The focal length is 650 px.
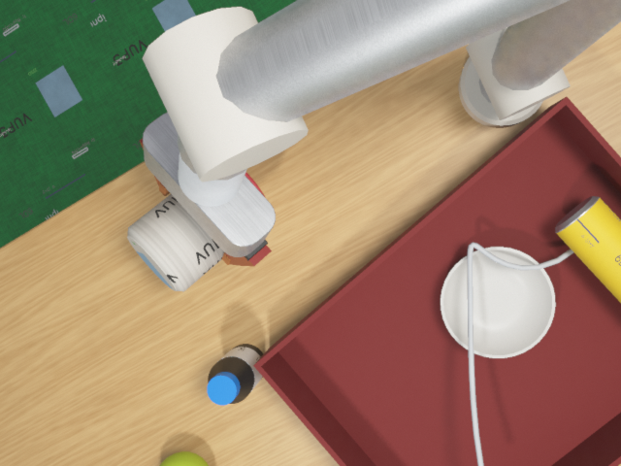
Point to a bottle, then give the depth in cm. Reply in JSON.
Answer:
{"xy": [234, 375], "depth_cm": 65.4}

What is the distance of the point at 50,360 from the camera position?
774 mm

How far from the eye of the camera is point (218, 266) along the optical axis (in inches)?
28.94

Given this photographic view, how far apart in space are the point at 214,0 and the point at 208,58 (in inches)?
55.59

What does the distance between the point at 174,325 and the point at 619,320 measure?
487 millimetres

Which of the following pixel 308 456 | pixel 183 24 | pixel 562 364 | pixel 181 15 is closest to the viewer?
pixel 183 24

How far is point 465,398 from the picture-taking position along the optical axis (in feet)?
2.30

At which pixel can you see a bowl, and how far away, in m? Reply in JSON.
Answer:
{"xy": [499, 304], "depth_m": 0.684}

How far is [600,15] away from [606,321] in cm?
45.2

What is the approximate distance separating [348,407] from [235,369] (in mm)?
144

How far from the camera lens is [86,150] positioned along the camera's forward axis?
1.72 metres

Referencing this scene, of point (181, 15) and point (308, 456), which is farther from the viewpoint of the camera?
point (181, 15)

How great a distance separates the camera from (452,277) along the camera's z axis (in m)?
0.67

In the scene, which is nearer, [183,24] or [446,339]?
[183,24]

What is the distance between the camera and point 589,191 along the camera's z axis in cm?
66.6

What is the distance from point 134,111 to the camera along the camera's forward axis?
168.8 cm

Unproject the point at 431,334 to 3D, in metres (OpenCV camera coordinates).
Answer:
(0.131, 0.110, 0.701)

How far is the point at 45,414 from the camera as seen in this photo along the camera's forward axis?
2.558 feet

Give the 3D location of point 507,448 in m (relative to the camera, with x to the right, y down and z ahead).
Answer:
(0.214, 0.233, 0.696)
